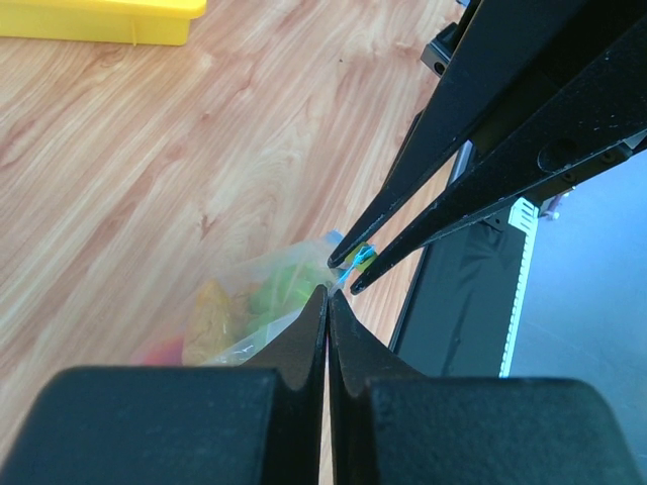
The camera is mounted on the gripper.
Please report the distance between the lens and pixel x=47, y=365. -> around 0.27 m
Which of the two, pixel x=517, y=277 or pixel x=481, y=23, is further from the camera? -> pixel x=517, y=277
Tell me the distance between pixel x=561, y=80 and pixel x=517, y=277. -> around 0.41 m
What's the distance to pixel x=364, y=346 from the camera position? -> around 0.09 m
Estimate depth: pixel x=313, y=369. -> around 0.08 m
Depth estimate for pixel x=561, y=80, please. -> around 0.09 m
